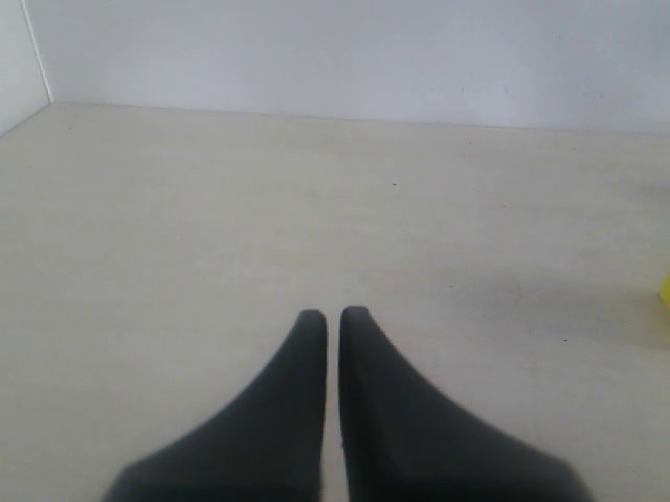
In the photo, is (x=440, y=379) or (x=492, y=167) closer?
(x=440, y=379)

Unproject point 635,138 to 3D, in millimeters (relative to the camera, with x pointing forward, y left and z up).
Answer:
(644, -375, 111)

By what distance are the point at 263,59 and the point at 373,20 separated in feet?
0.45

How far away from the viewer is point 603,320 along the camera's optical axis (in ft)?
1.23

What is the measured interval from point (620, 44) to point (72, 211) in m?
0.59

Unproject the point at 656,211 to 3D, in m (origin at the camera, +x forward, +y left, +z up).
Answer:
(0.501, -0.312, 0.016)

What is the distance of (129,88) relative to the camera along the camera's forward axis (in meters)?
0.65

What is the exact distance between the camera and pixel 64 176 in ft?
1.69

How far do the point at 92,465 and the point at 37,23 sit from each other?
1.795ft

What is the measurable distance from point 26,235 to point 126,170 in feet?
0.41

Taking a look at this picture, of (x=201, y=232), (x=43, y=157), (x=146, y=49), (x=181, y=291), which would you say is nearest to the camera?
(x=181, y=291)

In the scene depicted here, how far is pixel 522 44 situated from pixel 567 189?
0.18 m

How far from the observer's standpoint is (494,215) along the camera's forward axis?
1.593ft

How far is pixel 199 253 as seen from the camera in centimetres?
42.0

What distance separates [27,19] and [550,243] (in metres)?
0.62

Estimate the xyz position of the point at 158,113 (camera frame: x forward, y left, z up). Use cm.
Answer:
(65.5, 22.0, 14.5)

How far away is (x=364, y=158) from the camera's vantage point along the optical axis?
57.3 centimetres

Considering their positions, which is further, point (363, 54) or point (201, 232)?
point (363, 54)

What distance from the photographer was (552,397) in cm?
31.6

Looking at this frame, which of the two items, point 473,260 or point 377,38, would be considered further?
point 377,38

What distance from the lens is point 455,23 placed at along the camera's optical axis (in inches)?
22.67

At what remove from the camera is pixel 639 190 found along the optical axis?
53.5 cm

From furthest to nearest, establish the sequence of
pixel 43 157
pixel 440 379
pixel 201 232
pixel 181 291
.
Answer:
pixel 43 157
pixel 201 232
pixel 181 291
pixel 440 379
